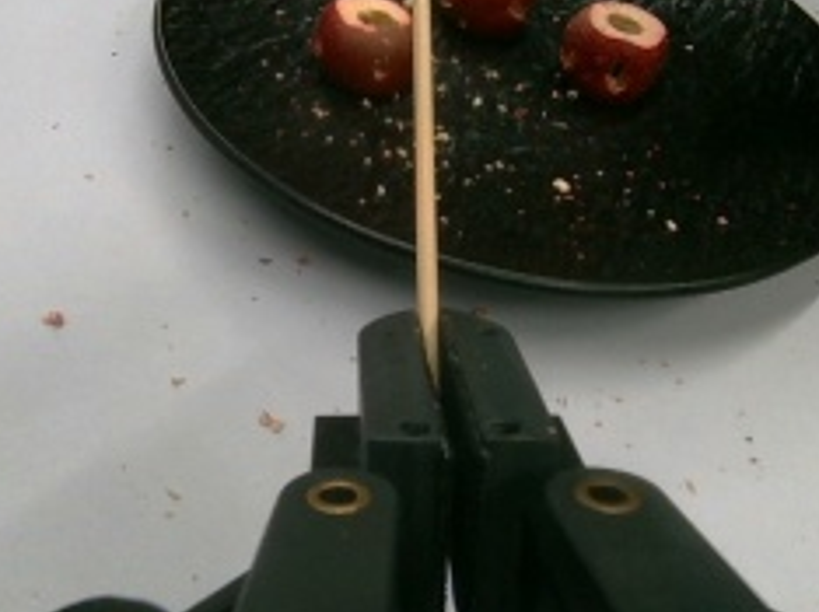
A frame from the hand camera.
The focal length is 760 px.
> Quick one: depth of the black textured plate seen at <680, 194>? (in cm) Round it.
about 20 centimeters
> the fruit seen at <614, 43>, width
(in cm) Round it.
about 3 centimeters
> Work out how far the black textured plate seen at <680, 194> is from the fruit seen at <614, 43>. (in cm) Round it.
about 5 centimeters
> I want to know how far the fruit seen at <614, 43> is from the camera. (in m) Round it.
about 0.21 meters
